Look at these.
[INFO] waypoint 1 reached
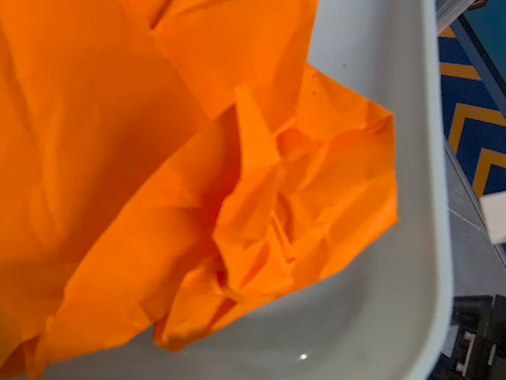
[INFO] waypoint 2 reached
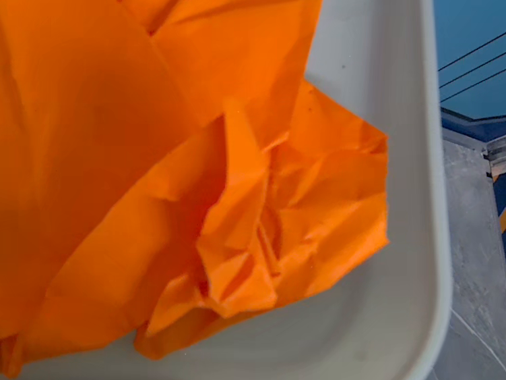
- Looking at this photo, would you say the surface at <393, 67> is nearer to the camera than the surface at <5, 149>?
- No.
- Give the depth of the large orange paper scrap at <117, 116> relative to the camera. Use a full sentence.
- The depth at the large orange paper scrap at <117, 116> is 9.2 cm.
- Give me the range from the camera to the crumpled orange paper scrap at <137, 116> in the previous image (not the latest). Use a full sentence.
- Seen from the camera, the crumpled orange paper scrap at <137, 116> in the previous image (not the latest) lies at a depth of 9.6 cm.
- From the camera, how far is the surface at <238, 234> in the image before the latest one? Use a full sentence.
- Seen from the camera, the surface at <238, 234> in the image before the latest one lies at a depth of 9.1 cm.
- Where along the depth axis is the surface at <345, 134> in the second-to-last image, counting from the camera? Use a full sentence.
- The depth at the surface at <345, 134> in the second-to-last image is 11.1 cm.
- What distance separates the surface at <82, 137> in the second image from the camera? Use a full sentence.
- As far as I can tell, the surface at <82, 137> in the second image is 9.1 cm from the camera.
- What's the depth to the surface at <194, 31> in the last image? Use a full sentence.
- Seen from the camera, the surface at <194, 31> in the last image lies at a depth of 9.9 cm.
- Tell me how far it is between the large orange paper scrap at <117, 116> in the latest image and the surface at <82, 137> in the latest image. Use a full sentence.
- Going straight from the large orange paper scrap at <117, 116> in the latest image to the surface at <82, 137> in the latest image covers 0.9 cm.
